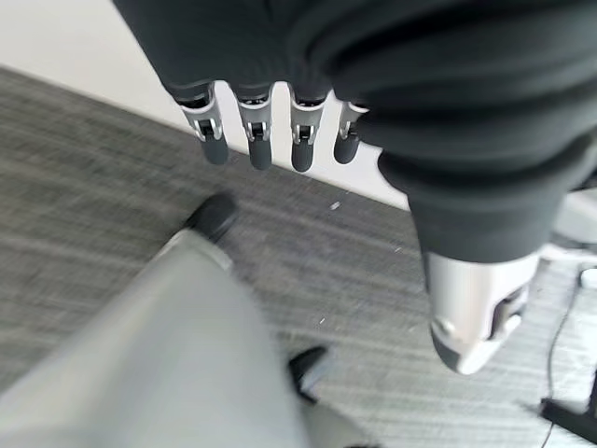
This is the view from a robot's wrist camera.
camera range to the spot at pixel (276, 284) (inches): 23.9
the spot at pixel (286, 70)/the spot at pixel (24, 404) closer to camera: spot at pixel (286, 70)
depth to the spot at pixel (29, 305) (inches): 19.0
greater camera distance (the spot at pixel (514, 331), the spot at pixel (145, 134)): spot at pixel (514, 331)
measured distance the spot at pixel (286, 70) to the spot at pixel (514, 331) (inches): 40.5
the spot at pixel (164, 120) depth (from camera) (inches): 21.0
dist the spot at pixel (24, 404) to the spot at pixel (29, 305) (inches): 18.1
